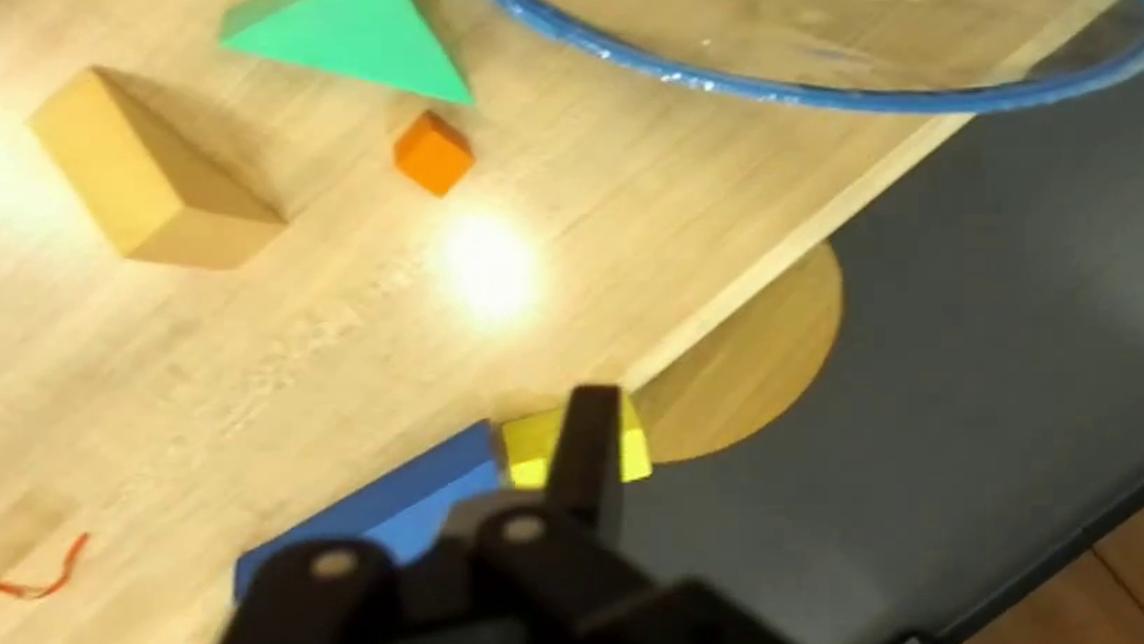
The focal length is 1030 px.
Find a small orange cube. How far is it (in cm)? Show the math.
Pixel: (433, 154)
Opposite edges: (403, 131), (461, 178)
Apparent size = √((461 − 403)² + (178 − 131)²) = 75 px
Real size ≈ 3.3 cm
Depth = focal length × real size ÷ apparent size = 1030 × 3.3 ÷ 75 = 45.3 cm
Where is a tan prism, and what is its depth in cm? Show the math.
Pixel: (150, 181)
Opposite edges: (105, 236), (185, 139)
Apparent size = √((185 − 105)² + (236 − 139)²) = 126 px
Real size ≈ 5.3 cm
Depth = focal length × real size ÷ apparent size = 1030 × 5.3 ÷ 126 = 43.3 cm
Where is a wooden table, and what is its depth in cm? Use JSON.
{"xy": [353, 331], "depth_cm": 52.9}
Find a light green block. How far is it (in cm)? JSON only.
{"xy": [352, 32], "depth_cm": 41.4}
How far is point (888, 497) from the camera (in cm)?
242.9
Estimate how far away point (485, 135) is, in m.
0.498
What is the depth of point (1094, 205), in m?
2.129
